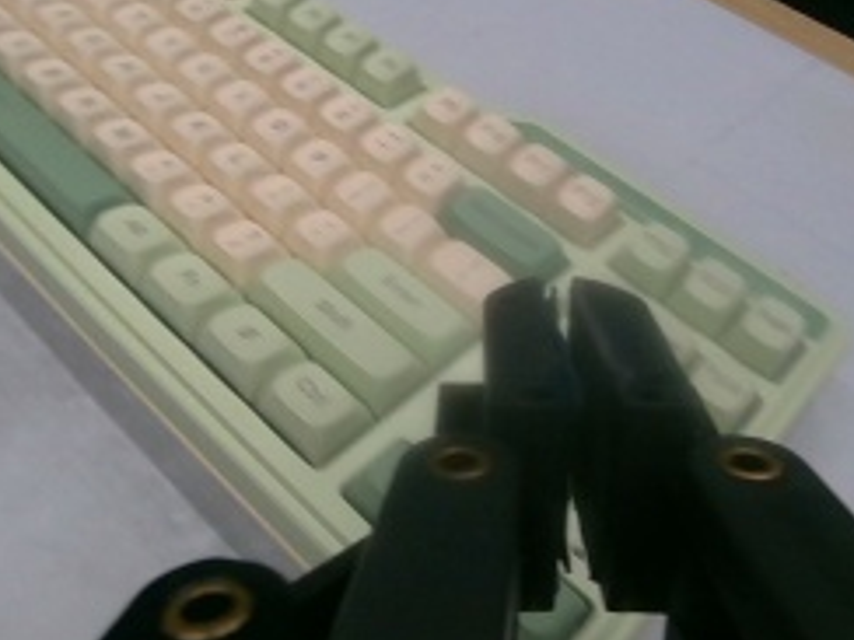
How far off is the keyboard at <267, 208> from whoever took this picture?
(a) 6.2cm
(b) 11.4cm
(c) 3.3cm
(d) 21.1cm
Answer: d
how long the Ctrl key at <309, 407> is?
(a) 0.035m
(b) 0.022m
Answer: b
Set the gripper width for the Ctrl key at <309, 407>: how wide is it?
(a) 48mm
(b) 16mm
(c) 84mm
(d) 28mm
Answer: b
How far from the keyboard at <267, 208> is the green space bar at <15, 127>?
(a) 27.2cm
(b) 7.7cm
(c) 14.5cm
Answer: b
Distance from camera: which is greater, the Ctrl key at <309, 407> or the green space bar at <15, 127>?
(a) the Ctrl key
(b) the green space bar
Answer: b
